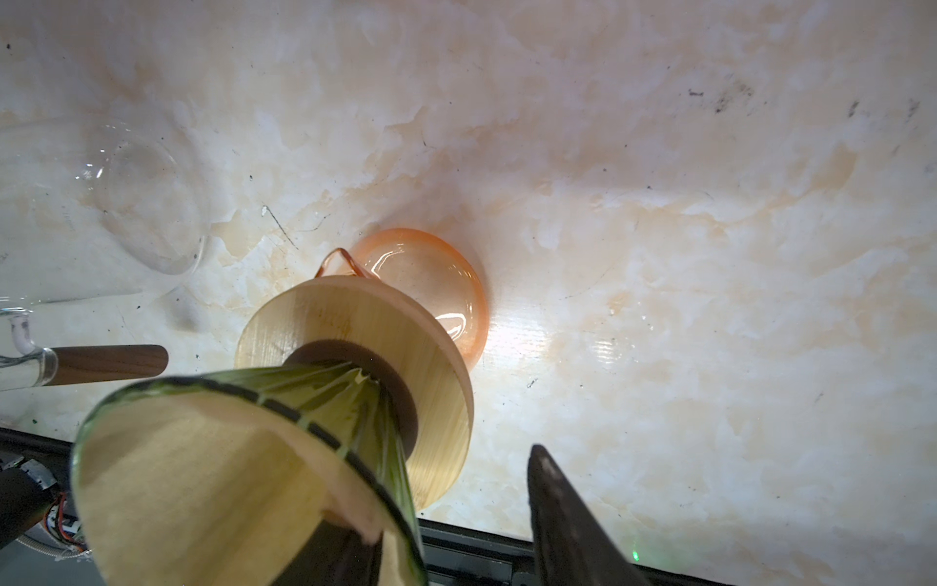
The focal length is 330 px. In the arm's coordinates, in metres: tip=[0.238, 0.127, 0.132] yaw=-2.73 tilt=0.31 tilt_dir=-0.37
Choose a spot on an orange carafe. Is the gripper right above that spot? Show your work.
Orange carafe: pixel (435, 284)
Going straight down, the gripper lands at: (452, 465)
Offset right in the picture ≈ -0.038 m
Offset up in the picture ≈ 0.017 m
Picture right, in the arm's axes = (cos(yaw), sin(yaw)) = (cos(-2.73), sin(-2.73)) = (-0.916, -0.400)
Picture up, in the arm's axes = (-sin(yaw), cos(yaw)) = (0.400, -0.916)
Move = offset right × picture right + offset up × picture up = -0.038 × (-0.916, -0.400) + 0.017 × (0.400, -0.916) = (0.042, 0.000) m
Goal = tip + move = (0.238, 0.127) + (0.042, 0.000) = (0.280, 0.127) m
Distance to move = √(0.042² + 0.000²) = 0.042 m
Lined up (within 0.02 m)? 0.042 ≥ 0.02, so no
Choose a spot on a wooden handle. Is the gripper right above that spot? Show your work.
Wooden handle: pixel (108, 362)
Going straight down, the gripper lands at: (452, 465)
Offset right in the picture ≈ -0.238 m
Offset up in the picture ≈ -0.028 m (measured parallel to the ground, though from here the point appears above the landing spot)
Picture right, in the arm's axes = (cos(yaw), sin(yaw)) = (cos(-2.73), sin(-2.73)) = (-0.916, -0.400)
Picture up, in the arm's axes = (-sin(yaw), cos(yaw)) = (0.400, -0.916)
Move = offset right × picture right + offset up × picture up = -0.238 × (-0.916, -0.400) + (-0.028) × (0.400, -0.916) = (0.207, 0.121) m
Goal = tip + move = (0.238, 0.127) + (0.207, 0.121) = (0.445, 0.248) m
Distance to move = √(0.207² + 0.121²) = 0.240 m
Lined up (within 0.02 m)? 0.240 ≥ 0.02, so no
